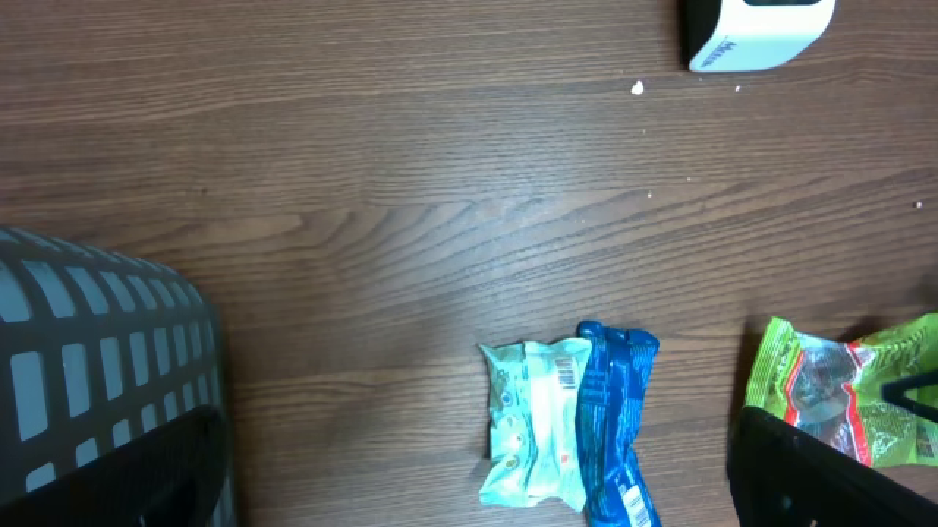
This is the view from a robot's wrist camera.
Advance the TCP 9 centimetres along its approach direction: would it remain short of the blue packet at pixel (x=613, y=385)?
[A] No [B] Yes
[B] Yes
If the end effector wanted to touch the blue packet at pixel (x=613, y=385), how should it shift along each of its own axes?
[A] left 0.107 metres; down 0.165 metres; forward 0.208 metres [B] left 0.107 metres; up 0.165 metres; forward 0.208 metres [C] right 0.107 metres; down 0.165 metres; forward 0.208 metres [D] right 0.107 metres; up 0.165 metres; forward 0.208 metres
[C] right 0.107 metres; down 0.165 metres; forward 0.208 metres
